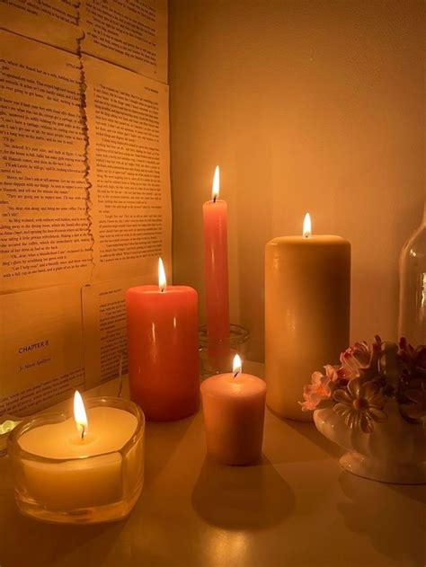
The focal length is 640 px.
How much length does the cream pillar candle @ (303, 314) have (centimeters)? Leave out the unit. 15.4
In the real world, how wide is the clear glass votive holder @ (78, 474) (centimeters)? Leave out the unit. 7.9
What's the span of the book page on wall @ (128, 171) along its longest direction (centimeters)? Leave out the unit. 19.6
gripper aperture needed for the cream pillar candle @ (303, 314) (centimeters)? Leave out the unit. 6.4
